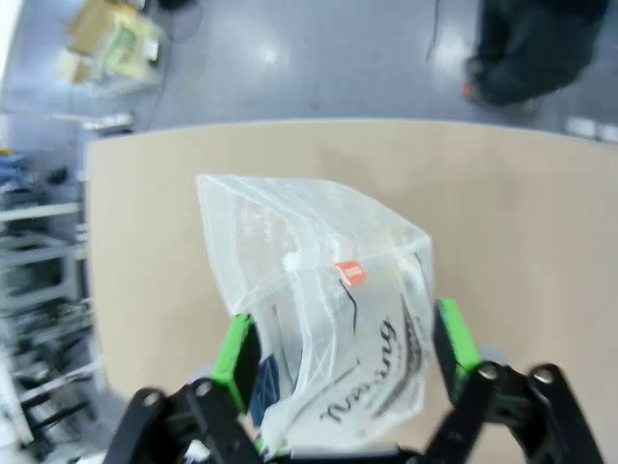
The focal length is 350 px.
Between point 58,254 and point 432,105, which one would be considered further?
point 58,254

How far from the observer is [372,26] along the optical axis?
123.9 centimetres

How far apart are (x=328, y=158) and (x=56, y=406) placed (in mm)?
3898

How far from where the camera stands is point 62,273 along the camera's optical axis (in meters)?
2.076

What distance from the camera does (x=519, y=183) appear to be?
363mm

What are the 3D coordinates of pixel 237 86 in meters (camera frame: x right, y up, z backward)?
(-0.337, 0.711, -1.504)

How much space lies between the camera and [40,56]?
2.372m

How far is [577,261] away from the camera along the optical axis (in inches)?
13.45

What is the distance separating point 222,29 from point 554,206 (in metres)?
1.691

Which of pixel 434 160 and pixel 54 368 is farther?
pixel 54 368

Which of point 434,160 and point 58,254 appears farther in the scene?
point 58,254

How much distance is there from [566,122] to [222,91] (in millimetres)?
1496

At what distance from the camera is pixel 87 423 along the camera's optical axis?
2.634m

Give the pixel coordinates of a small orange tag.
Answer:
(350, 272)

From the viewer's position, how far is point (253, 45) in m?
1.447

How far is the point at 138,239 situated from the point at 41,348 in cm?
273.2

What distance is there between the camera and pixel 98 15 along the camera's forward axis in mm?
1436

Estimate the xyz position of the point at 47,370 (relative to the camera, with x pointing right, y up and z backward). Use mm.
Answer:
(-2129, -1065, -2141)
